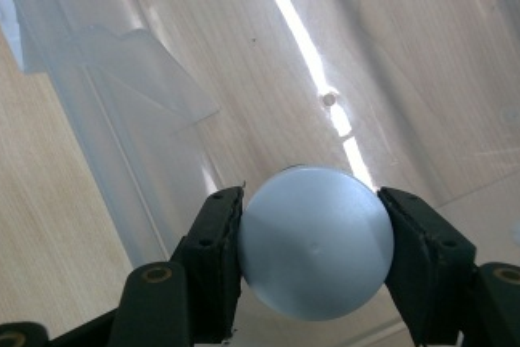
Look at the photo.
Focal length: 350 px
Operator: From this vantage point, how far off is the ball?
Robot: 8.2 cm
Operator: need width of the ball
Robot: 3.8 cm
